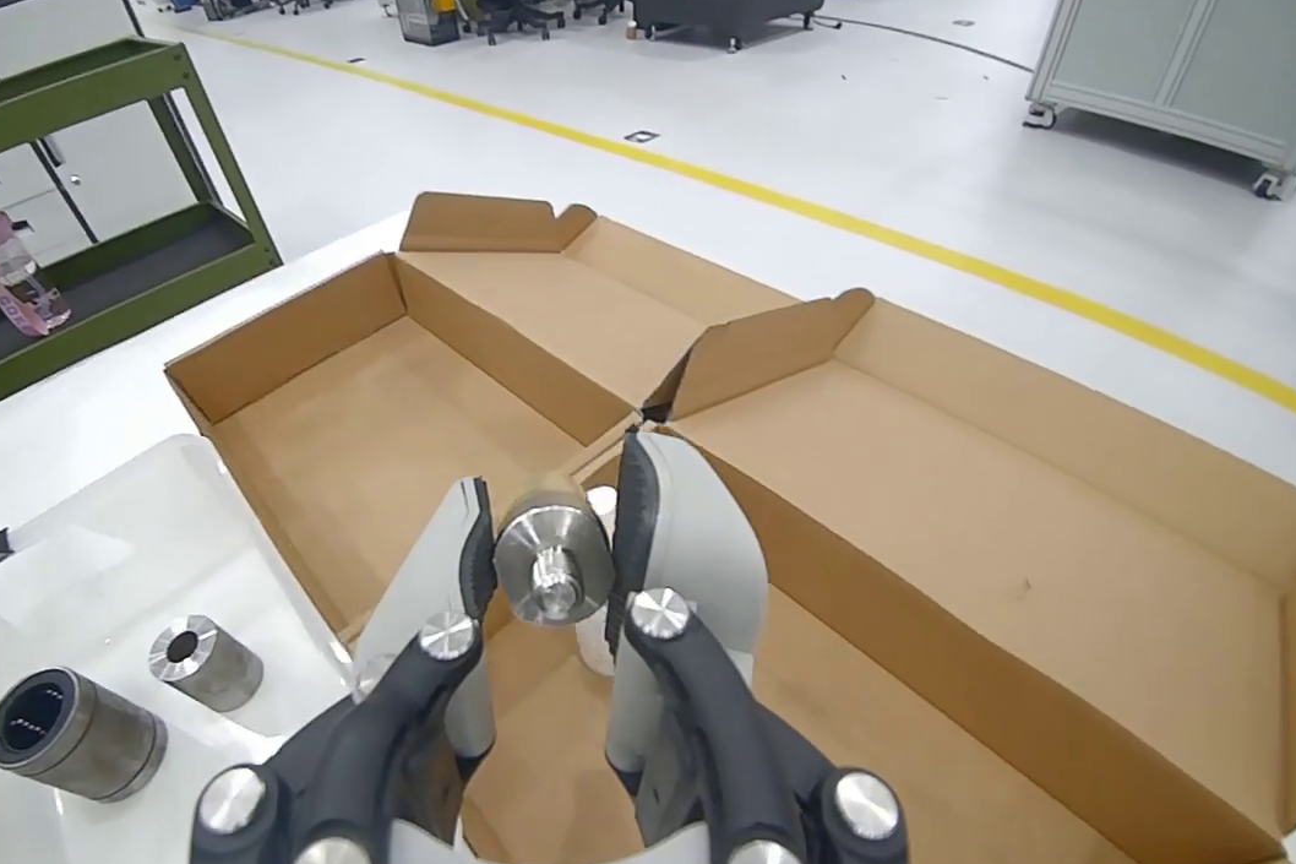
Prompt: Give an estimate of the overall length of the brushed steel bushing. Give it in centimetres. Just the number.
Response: 5.9

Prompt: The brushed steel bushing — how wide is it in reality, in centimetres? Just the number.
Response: 3.9

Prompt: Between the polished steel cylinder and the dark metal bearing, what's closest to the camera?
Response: polished steel cylinder

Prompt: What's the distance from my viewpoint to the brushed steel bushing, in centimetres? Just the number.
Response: 30.3

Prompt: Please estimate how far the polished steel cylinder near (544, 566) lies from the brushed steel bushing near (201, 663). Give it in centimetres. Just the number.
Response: 28.1

